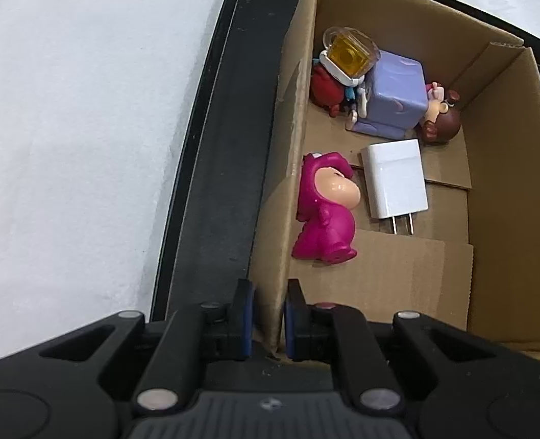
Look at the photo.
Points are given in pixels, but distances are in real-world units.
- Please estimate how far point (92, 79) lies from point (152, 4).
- My estimate is 9 cm.
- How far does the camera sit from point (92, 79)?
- Roughly 26 cm from the viewpoint.
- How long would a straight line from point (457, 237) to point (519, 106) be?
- They're about 10 cm apart.
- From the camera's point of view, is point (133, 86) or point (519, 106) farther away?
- My answer is point (133, 86).
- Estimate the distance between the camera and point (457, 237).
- I'd say 25 cm.
